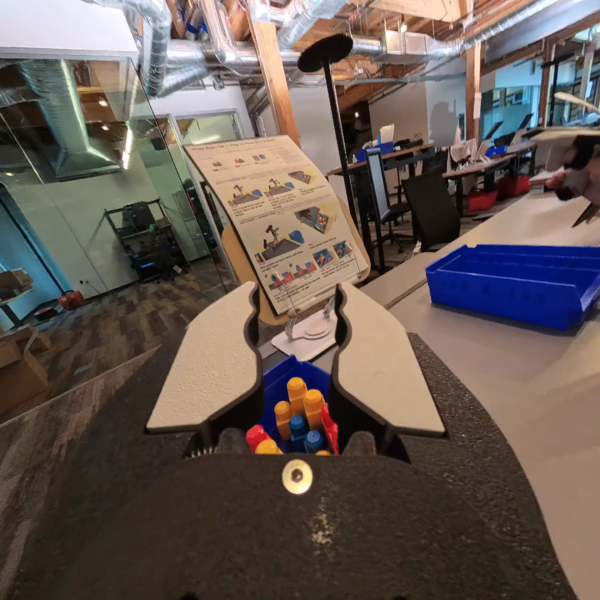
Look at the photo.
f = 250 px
**How far off is the surface at column 67, row 342 from whoever took this picture? (Unit: m) Format: JSON**
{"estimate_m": 3.59}

**Is the distance from the camera to the surface at column 320, row 241 greater than the distance to the surface at column 450, row 45? Format: JSON**
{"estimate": false}

**distance camera the surface at column 16, row 210
(Unit: m) Format: JSON**
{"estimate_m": 4.81}

